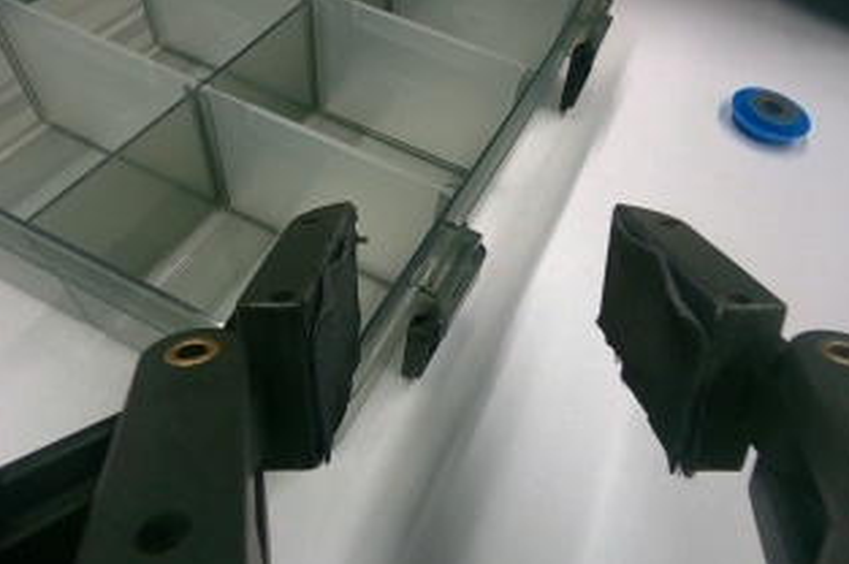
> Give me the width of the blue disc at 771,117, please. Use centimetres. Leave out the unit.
2.8
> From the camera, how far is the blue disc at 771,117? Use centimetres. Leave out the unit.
21.4
